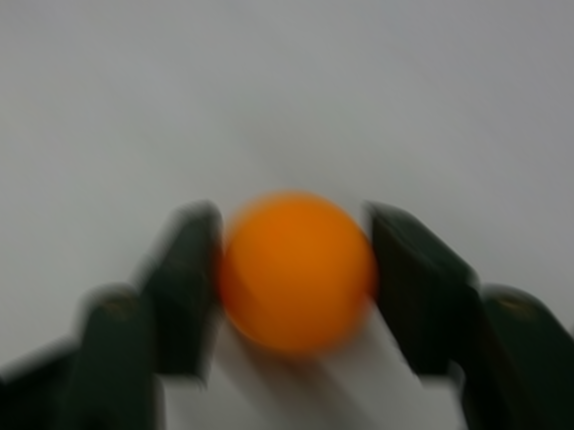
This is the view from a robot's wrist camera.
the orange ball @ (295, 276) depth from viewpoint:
8 cm
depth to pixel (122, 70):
14 cm
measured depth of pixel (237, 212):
13 cm
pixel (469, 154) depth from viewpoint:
14 cm
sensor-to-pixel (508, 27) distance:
17 cm
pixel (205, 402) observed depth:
10 cm
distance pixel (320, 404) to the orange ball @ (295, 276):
5 cm
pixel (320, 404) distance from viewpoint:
11 cm
